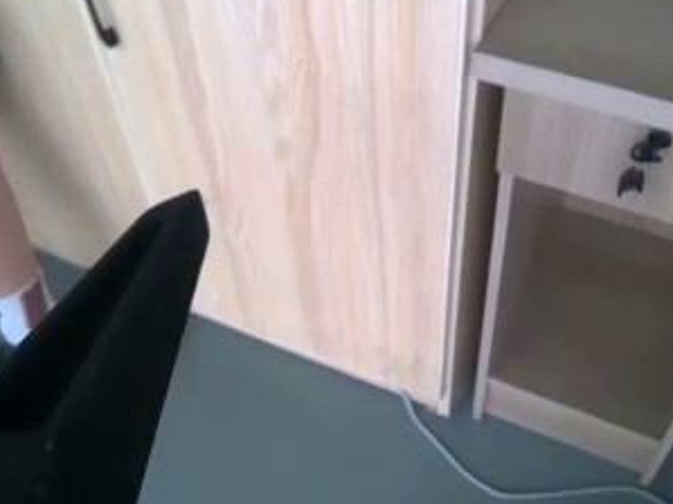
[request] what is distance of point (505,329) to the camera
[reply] 963 mm
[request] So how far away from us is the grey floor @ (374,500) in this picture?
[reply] 1001 mm
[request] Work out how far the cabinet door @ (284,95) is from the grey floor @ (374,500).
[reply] 571 mm
